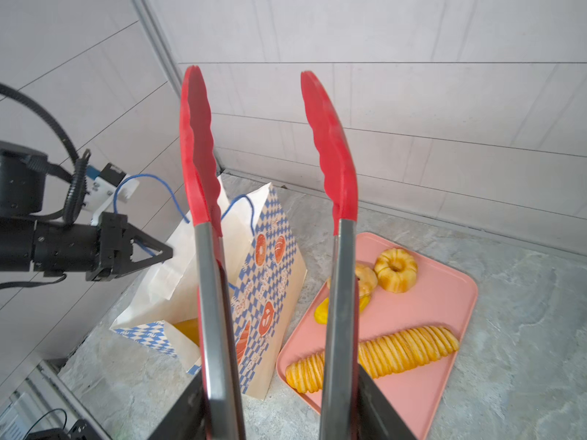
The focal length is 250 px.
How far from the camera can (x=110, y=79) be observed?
1.921ft

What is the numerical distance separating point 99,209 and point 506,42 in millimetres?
603

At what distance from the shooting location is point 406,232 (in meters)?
0.627

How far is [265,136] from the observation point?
2.403ft

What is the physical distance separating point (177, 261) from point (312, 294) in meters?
0.310

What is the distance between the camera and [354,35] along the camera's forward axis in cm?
45.6

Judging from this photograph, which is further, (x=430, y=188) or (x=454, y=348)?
(x=430, y=188)

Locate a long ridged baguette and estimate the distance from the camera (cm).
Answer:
(397, 349), 44.9 cm

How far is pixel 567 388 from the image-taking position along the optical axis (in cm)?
40.8

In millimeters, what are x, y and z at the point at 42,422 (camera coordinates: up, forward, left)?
(-415, 493, 554)

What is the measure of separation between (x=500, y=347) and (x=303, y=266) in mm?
390

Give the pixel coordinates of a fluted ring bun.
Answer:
[396,269]

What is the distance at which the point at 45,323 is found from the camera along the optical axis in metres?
0.566

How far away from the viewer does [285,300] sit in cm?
50.0

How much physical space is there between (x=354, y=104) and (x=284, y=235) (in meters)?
0.305

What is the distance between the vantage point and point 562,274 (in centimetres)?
51.1

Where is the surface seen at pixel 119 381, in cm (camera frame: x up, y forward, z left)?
(-34.4, 52.6, 39.7)

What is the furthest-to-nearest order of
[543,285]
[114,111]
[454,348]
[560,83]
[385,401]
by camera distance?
[114,111] > [543,285] > [454,348] > [560,83] > [385,401]

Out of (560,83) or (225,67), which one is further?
(225,67)
